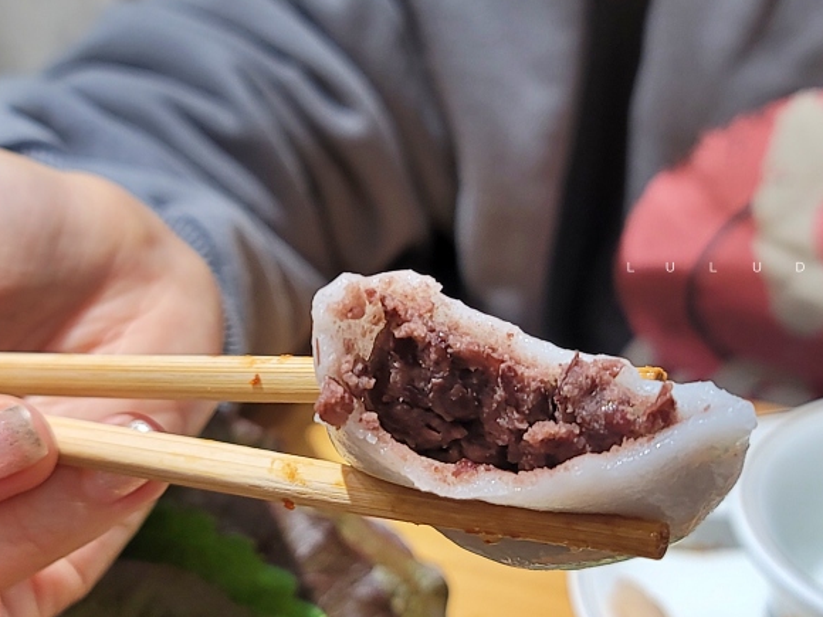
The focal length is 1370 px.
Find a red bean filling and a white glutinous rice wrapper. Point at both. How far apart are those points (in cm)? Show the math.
Red bean filling: at (490, 402), depth ≈ 20.0 cm
White glutinous rice wrapper: at (569, 484), depth ≈ 18.6 cm
Gap in the image plane ≈ 1.5 cm
Depth gap = 20.0 − 18.6 = 1.4 cm
Total distance = √(gap in the image plane² + depth gap²) = √(1.5² + 1.4²) = 2.1 cm
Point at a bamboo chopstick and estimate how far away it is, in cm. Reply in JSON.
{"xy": [322, 487], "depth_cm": 20.0}
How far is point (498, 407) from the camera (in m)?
0.200
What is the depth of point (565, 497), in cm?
18.6
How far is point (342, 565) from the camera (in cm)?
28.3
